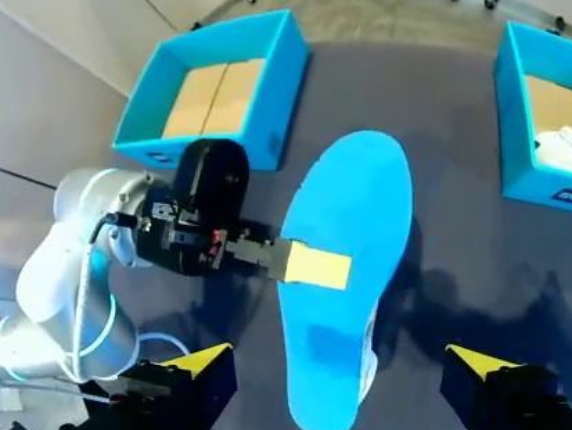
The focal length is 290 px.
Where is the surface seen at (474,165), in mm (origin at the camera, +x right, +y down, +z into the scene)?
(317, -93, 421)

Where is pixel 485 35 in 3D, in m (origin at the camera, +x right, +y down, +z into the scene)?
(1.124, -1.154, 1.221)

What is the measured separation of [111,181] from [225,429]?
520mm

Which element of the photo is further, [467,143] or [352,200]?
[467,143]

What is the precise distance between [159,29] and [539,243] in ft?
8.025

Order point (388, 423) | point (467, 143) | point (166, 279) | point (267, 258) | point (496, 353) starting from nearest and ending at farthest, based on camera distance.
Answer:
point (267, 258) < point (496, 353) < point (388, 423) < point (467, 143) < point (166, 279)

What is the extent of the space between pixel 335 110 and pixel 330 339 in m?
0.458

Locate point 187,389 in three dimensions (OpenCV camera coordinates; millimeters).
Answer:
(-32, 50, 73)

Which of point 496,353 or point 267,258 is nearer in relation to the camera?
point 267,258

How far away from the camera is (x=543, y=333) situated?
0.310 metres

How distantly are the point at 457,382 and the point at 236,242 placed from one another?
162 millimetres

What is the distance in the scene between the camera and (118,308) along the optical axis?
0.298 metres

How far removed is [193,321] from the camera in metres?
0.554

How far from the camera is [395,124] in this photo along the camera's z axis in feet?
1.606

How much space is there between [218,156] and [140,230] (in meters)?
0.091

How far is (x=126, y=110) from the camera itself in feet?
1.908

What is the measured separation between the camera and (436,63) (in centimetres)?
48.7

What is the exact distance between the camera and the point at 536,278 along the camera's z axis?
0.339 metres

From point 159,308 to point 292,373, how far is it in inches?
19.47

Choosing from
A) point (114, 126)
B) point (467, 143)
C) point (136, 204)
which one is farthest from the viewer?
point (114, 126)

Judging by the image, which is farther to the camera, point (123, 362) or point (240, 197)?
point (123, 362)

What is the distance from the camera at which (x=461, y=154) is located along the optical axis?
0.434m

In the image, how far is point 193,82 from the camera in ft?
2.327
